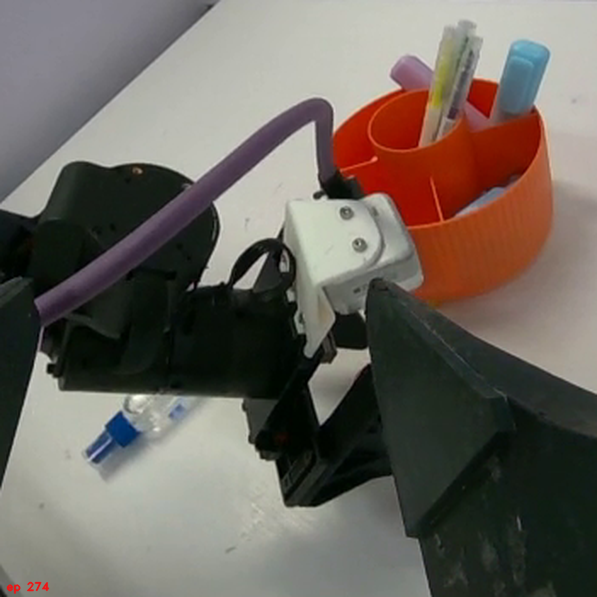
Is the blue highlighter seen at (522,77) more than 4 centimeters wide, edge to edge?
no
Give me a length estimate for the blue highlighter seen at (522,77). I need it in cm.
5.0 centimeters
